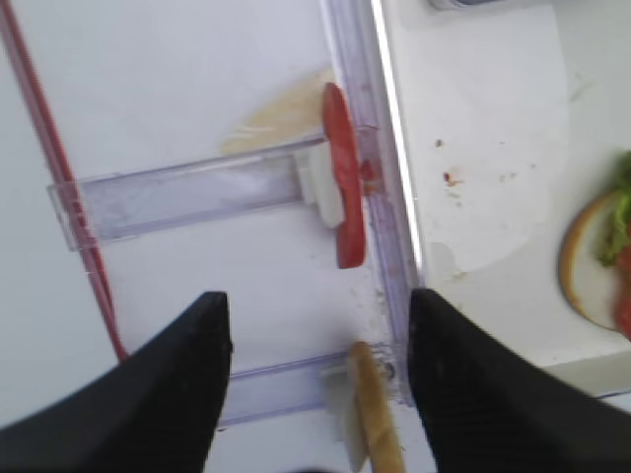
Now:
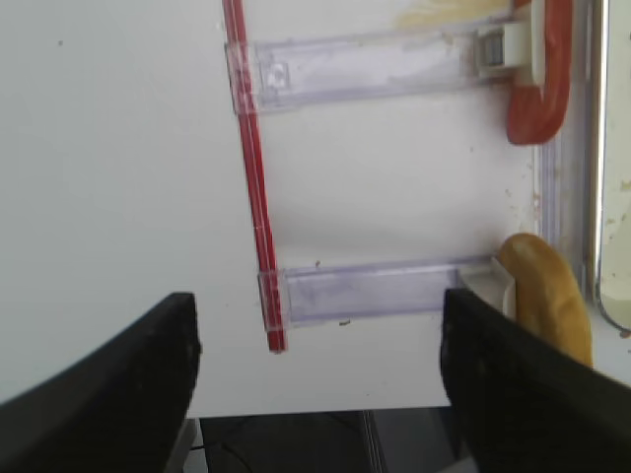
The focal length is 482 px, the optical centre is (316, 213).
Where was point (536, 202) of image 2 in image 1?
[380, 299]
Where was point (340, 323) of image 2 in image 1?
[219, 430]
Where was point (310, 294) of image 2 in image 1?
hidden
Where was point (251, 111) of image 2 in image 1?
[91, 245]
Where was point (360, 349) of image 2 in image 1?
[239, 452]
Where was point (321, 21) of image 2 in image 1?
[144, 154]
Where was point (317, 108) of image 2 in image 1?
[156, 235]
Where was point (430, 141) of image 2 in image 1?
[271, 254]
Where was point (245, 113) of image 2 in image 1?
[85, 248]
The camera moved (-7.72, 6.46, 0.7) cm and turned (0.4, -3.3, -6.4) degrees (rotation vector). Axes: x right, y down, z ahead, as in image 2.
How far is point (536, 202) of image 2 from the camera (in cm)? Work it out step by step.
In image 1: (380, 299)
Lens distortion: small
Without the rotation = (380, 299) rotated by (-0.4, 3.3, 6.4) degrees = (398, 311)
Disparity in x = 398 - 536 = -138 px
Pixels from centre = 398 - 316 = 82 px
Depth = (focal length * move right - pixels from centre * move ahead) / disparity = (482 * (-7.72) - 82 * 0.7) / (-138) = (-3721.04 - 57.4) / (-138) = -3778.44 / (-138) = 27.4 cm
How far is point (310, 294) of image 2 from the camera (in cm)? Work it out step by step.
In image 1: hidden, so can't triangulate
Depth by eye ~ 30.1 cm
